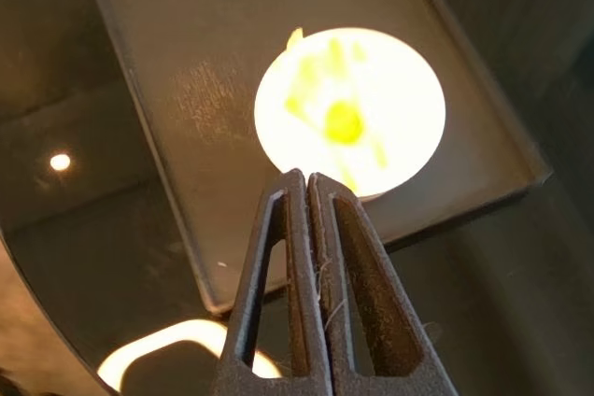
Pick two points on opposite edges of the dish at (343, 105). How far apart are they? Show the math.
True size ≈ 12.4 cm
Endpoints: (263, 75), (440, 141)
Size in pixels = sqrt((440 - 263)^2 + (141 - 75)^2) = 189 px
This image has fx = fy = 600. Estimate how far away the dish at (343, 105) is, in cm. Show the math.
Depth = focal length * true size / size in pixels = 600 * 12.4 / 189 = 39.4 cm
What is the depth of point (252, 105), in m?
0.440
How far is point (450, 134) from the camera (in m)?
0.419
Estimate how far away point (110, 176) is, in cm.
43.1
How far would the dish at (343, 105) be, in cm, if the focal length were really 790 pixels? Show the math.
Depth = focal length * true size / size in pixels = 790 * 12.4 / 189 = 51.8 cm
